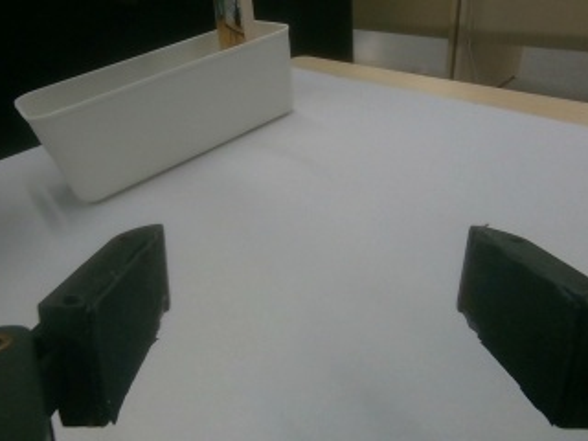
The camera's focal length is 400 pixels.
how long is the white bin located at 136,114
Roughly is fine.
I'd say 25 centimeters.
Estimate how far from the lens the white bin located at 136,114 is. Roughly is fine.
About 37 centimeters from the camera.
